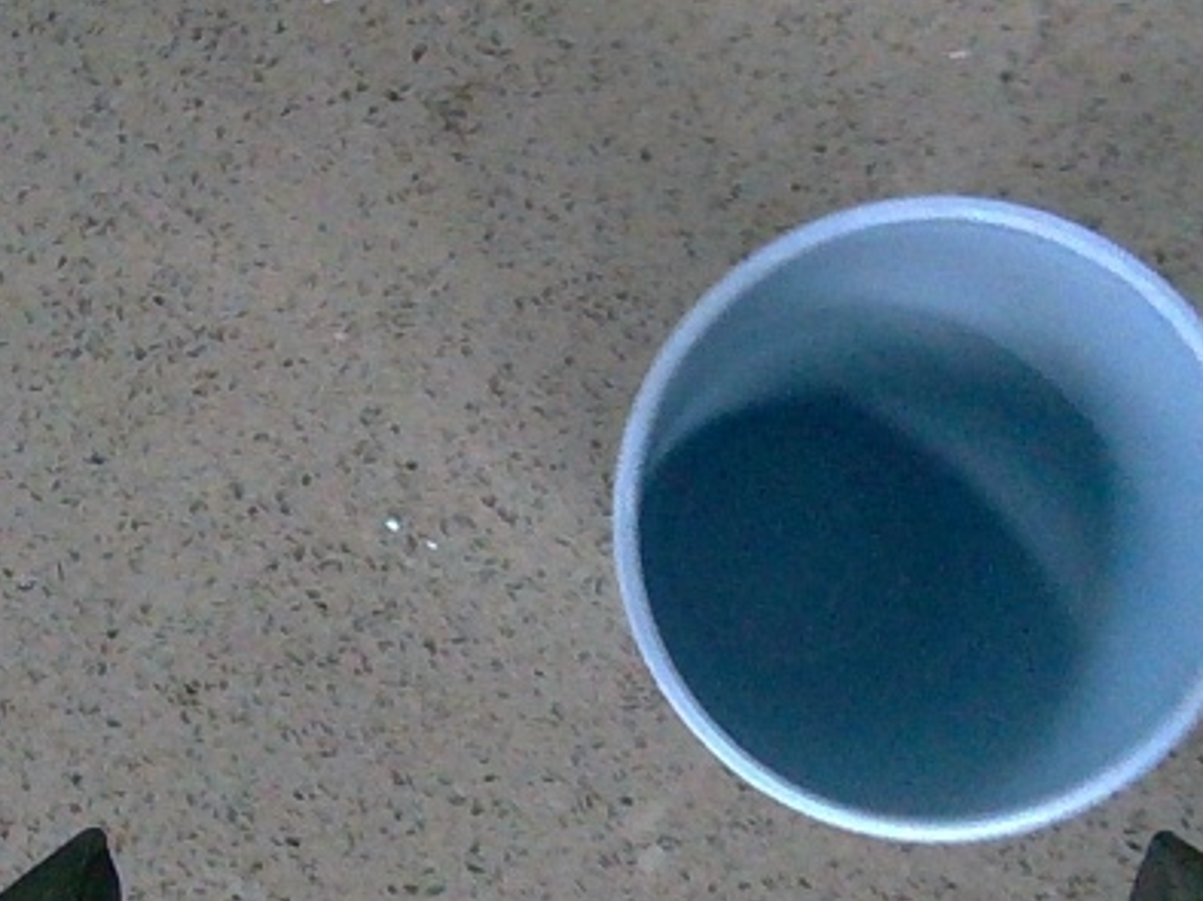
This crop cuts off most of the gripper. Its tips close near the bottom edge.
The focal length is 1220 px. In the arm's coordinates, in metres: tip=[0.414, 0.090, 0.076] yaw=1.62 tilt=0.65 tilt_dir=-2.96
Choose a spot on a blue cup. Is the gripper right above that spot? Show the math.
Blue cup: at (941, 511)
Where the gripper would land: (601, 814)
Error right in the image ~ 0.067 m
Error up in the image ~ 0.061 m
Image right, in the arm's axes = (cos(yaw), sin(yaw)) = (cos(1.62), sin(1.62)) = (-0.049, 0.999)
Image up, in the arm's axes = (-sin(yaw), cos(yaw)) = (-0.999, -0.049)
Move = error right * image right + error up * image up = 0.067 * (-0.049, 0.999) + 0.061 * (-0.999, -0.049) = (-0.064, 0.064) m
New position = tip + move = (0.414, 0.090) + (-0.064, 0.064) = (0.350, 0.154) m
Distance to move = sqrt((-0.064)**2 + 0.064**2) = 0.091 m
Lined up (within 0.02 m)? 0.091 >= 0.02, so no
